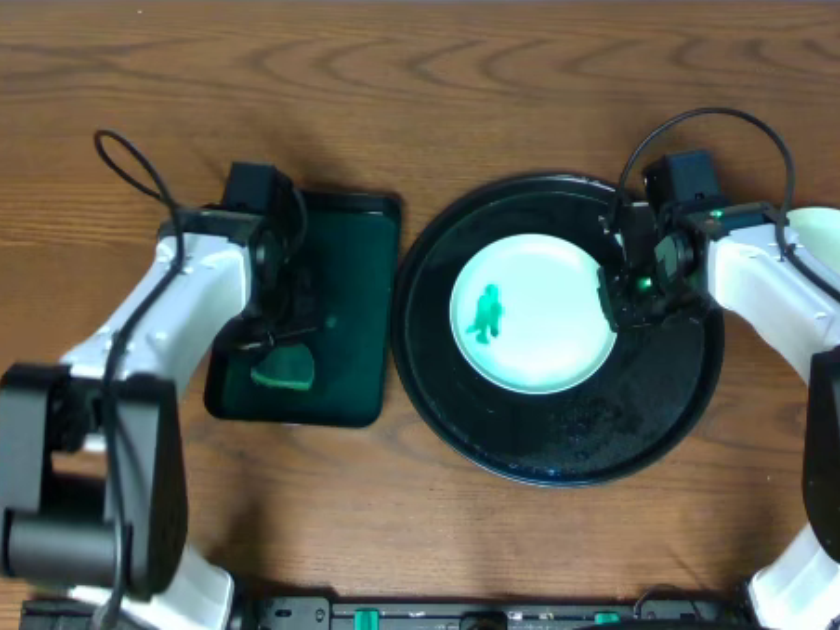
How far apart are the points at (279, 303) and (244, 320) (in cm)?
3.4
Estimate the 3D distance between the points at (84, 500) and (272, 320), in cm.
32.1
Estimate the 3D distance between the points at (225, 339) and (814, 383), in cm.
52.4
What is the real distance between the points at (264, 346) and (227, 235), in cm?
21.1
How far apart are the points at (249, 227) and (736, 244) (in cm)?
36.3
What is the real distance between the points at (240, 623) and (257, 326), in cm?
25.2
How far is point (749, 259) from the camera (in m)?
0.609
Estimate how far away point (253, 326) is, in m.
0.770
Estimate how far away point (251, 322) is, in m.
0.763
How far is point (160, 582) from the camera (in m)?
0.478
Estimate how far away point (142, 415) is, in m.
0.446
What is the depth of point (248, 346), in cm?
81.0
